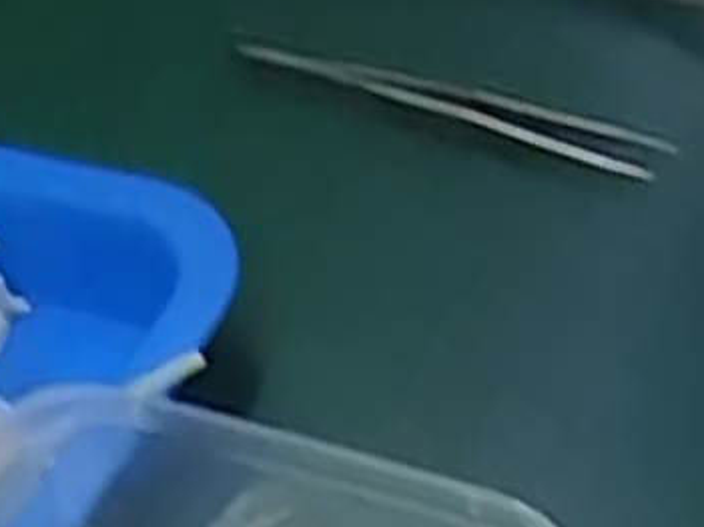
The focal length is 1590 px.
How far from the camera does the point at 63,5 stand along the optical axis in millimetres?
579

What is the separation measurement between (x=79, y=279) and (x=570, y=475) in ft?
0.825

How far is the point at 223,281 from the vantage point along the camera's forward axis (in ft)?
1.196

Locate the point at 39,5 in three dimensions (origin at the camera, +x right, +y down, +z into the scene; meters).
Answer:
(-0.113, -0.093, 0.585)

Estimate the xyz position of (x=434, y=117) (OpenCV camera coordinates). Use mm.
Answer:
(23, -40, 435)

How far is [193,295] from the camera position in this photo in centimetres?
36.5

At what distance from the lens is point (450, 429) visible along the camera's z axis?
591 mm

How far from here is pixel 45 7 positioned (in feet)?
1.914

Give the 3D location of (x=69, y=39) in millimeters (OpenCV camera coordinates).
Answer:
(-102, -81, 586)

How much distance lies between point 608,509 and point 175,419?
12.85 inches

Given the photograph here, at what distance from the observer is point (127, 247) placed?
0.376 meters

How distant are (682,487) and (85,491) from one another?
0.975 ft

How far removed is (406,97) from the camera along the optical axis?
17.29 inches

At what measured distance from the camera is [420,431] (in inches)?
23.50

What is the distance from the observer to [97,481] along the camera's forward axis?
1.068 feet

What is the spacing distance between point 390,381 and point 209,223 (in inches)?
9.19
